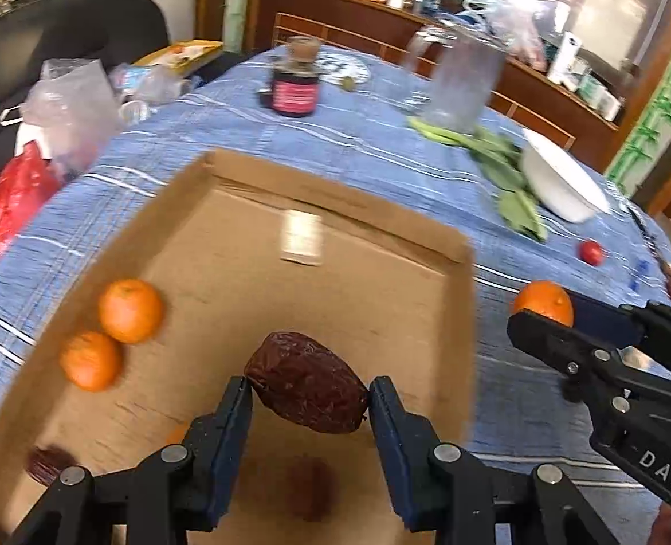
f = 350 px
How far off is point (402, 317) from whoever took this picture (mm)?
Around 225 millimetres.
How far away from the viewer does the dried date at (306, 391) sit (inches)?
Around 4.1 inches.
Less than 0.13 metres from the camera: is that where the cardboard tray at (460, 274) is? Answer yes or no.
No.
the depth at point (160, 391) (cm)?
Around 15.8 centimetres.
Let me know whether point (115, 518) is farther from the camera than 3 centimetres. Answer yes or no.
Yes.
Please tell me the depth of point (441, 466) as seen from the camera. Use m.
Around 0.068 metres.
